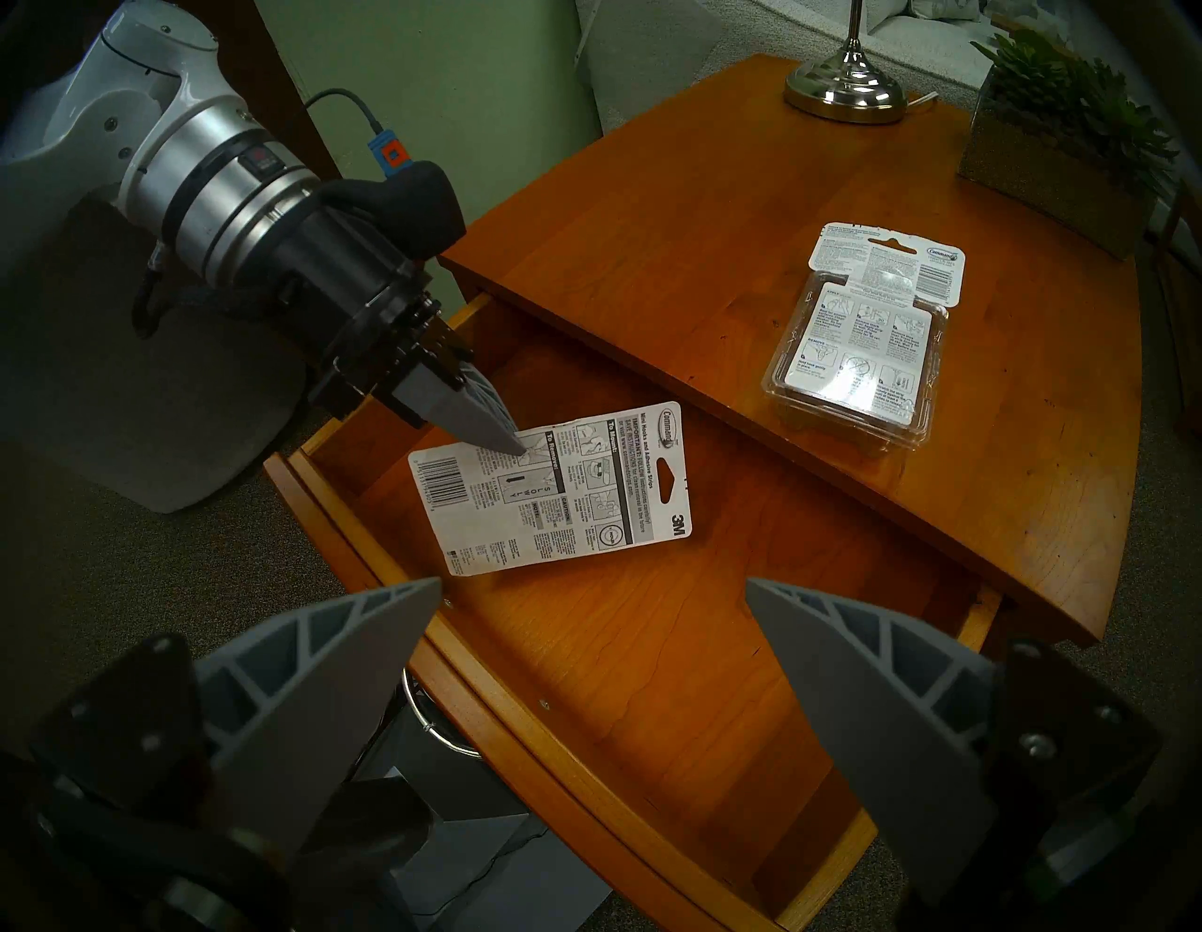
Operator: length the card please
Measure in meters.
Robot: Approximately 0.17 m.
Operator: How far off is the card from whoever took this picture (meters)?
Robot: 0.29 m from the camera.
